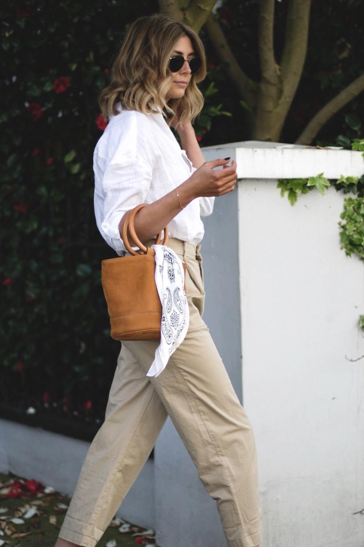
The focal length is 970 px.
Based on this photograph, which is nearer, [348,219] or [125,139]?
[125,139]

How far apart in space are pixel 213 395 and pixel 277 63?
2718 millimetres

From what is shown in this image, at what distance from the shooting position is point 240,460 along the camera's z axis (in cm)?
315

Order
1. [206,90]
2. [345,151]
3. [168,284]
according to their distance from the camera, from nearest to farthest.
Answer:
[168,284] → [345,151] → [206,90]

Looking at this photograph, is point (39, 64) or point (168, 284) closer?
point (168, 284)

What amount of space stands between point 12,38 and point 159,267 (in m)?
2.59

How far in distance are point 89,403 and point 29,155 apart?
4.56 feet

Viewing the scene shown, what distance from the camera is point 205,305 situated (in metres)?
3.81

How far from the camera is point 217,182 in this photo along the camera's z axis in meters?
2.80

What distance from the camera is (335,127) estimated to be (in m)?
5.34

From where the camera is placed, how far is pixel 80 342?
5.14 metres

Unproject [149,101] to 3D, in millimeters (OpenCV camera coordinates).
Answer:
(-105, -554, 3163)

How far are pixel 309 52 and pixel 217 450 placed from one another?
9.43 ft

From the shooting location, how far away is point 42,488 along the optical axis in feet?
17.1

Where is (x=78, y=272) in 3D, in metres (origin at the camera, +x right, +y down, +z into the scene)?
(-0.53, 0.00, 4.90)

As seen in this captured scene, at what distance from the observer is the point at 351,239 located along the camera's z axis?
3894mm

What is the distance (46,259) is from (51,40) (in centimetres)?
114

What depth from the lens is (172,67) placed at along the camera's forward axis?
3.18 metres

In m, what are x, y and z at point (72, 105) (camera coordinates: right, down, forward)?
(-0.57, -0.87, 5.07)

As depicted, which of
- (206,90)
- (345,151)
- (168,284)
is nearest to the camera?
(168,284)

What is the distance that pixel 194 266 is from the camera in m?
3.24

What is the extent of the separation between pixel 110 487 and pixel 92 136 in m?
2.24

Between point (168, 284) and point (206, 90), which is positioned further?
point (206, 90)
